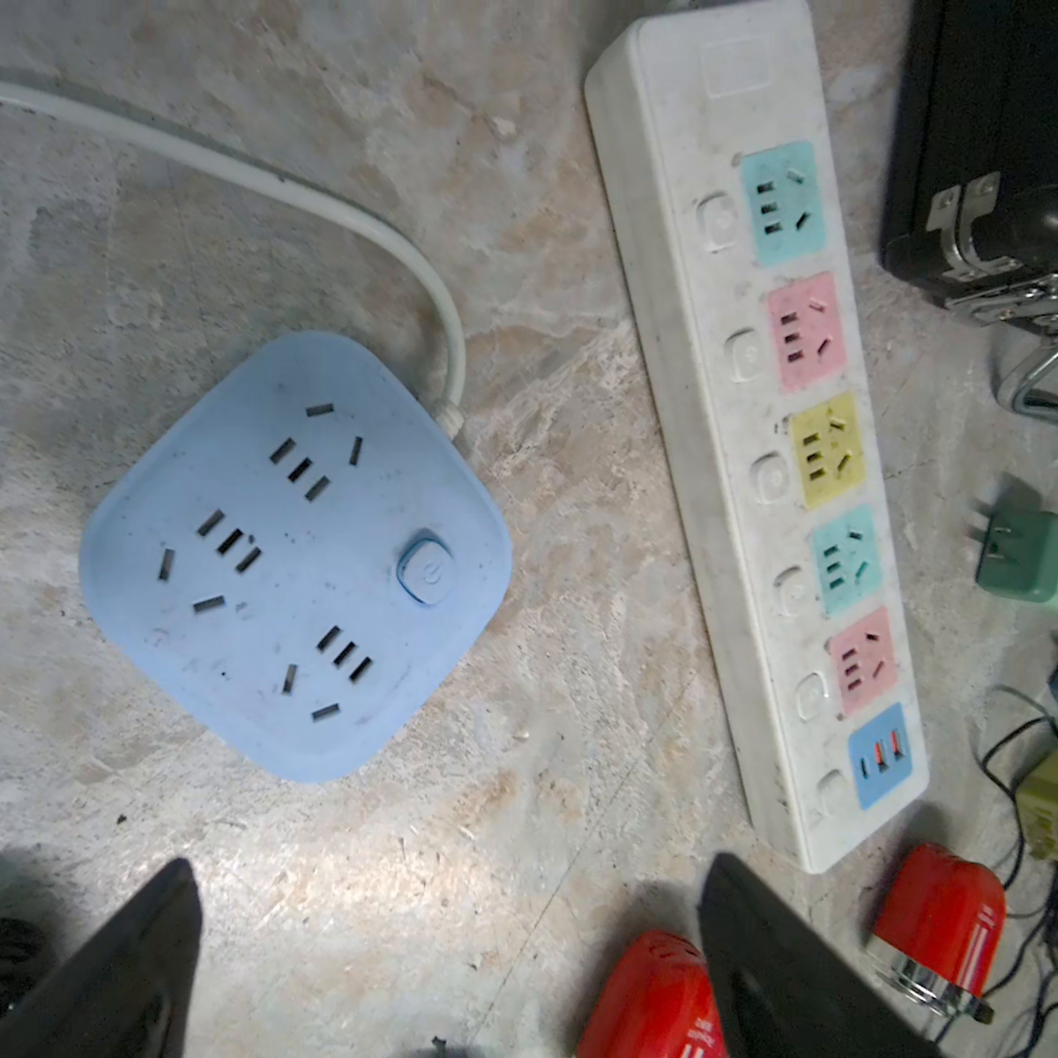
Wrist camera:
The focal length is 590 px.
From the image, the width of the blue square socket block is estimated at 97 mm.
